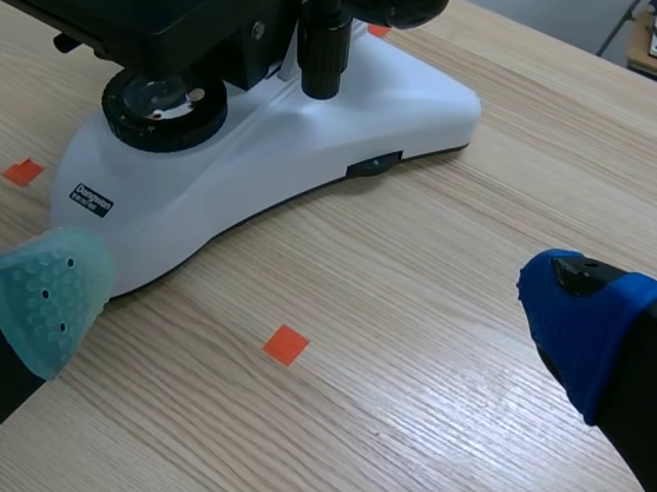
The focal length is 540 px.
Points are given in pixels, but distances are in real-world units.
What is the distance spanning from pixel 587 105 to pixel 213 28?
1.213 feet

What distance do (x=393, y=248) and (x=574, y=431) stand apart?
150mm

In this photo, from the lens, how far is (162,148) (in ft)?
0.921

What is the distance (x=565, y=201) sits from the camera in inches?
15.02

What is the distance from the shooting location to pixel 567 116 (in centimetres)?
43.4

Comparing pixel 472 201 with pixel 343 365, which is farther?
pixel 472 201

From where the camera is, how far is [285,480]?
0.266m

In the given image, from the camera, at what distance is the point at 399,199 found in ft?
1.225

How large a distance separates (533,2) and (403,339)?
1222mm

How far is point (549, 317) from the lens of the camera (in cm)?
10.3

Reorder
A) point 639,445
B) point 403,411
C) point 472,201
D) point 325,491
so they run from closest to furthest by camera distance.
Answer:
point 639,445
point 325,491
point 403,411
point 472,201

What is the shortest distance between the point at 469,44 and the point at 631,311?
0.450 meters

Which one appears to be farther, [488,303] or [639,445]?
[488,303]

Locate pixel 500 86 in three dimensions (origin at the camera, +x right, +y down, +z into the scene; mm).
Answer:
(145, -135, 452)

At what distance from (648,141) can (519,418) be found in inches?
10.65

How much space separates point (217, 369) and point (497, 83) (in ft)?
1.077

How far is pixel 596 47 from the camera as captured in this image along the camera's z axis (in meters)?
1.343

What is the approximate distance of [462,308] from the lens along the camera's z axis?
327 millimetres

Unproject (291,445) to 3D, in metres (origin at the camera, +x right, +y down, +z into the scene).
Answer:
(-0.019, 0.102, 0.275)

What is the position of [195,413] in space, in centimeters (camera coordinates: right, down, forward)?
(-6.9, 8.7, 28.2)

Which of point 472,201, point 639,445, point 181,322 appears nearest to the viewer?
point 639,445

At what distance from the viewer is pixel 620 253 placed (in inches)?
14.07
